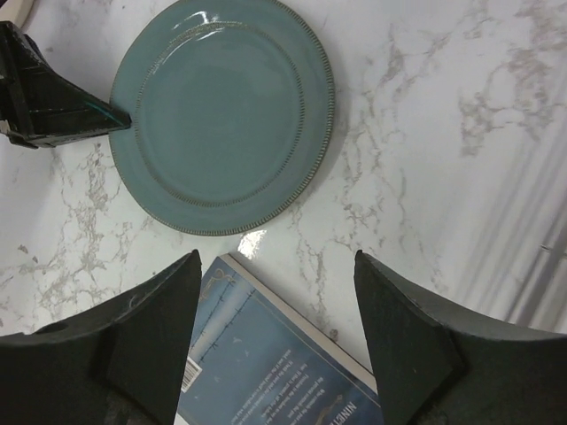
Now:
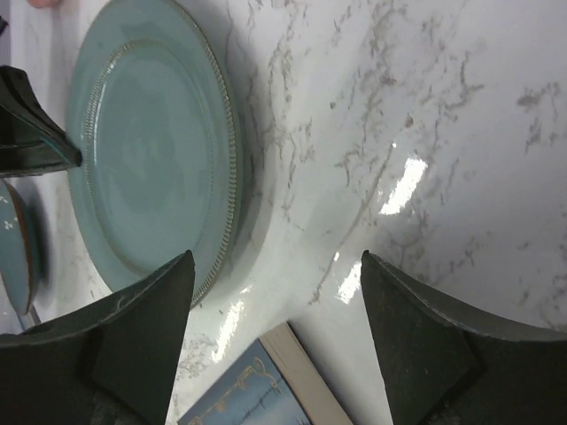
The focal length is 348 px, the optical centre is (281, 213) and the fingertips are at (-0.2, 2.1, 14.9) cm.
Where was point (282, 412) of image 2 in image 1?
[237, 295]
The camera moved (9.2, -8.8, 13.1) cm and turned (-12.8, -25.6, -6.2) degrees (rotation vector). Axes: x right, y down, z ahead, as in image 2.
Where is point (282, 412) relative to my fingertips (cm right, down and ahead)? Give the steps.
Same point in image 1: (237, 295)
Lens distortion: small
Corrected for the turn = (237, 295) rotated by (12.8, 25.6, 6.2) degrees = (391, 220)
Disparity in y = 220 − 412 = -192 px
Pixels from centre = 220 − 213 = 7 px
Depth = (focal length × move down − pixels from centre × move ahead) / disparity = (348 × (-8.8) − 7 × 13.1) / (-192) = (-3062.4 − 91.7) / (-192) = -3154.1 / (-192) = 16.4 cm
Right of the camera = (x − centre x) × depth / focal length = (282 − 281) × 16.4 / 348 = 0.0 cm
Down from the camera = (y − centre y) × depth / focal length = (412 − 213) × 16.4 / 348 = 9.4 cm
Offset = (right, down, depth) − fingertips = (0.0, 9.4, 16.4) − (-0.2, 2.1, 14.9) = (0.2, 7.3, 1.5) cm
Between the fingers? no
